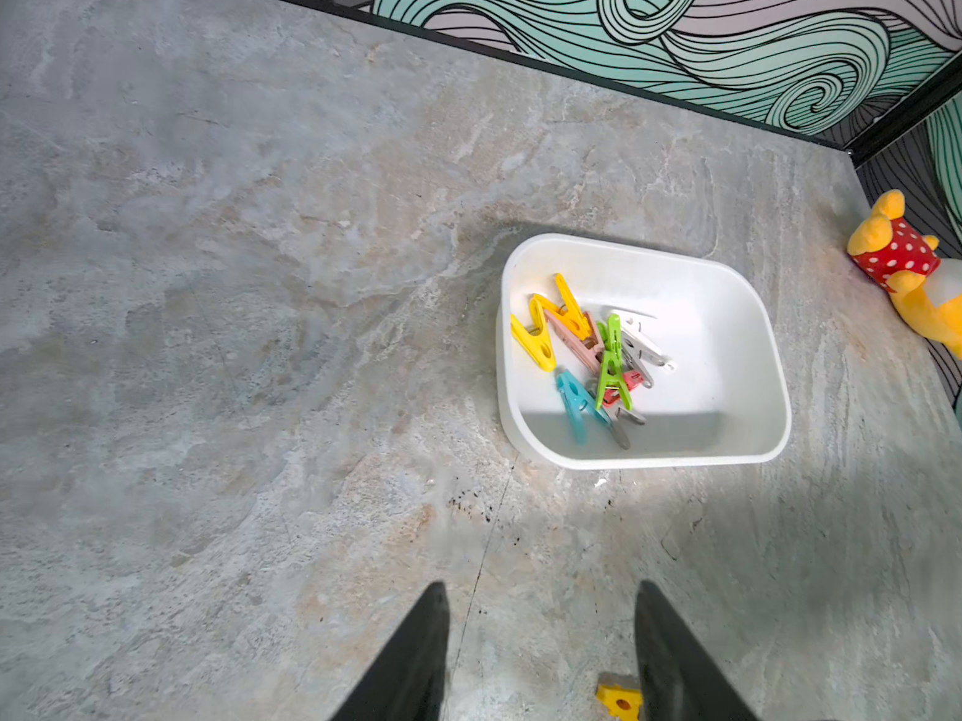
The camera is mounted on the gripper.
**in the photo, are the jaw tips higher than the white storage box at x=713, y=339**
no

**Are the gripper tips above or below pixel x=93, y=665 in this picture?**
above

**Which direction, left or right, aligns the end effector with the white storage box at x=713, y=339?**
right

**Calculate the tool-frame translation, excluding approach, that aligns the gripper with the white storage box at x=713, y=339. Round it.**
17 cm to the right / 9 cm down

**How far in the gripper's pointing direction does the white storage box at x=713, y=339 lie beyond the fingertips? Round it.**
32 cm

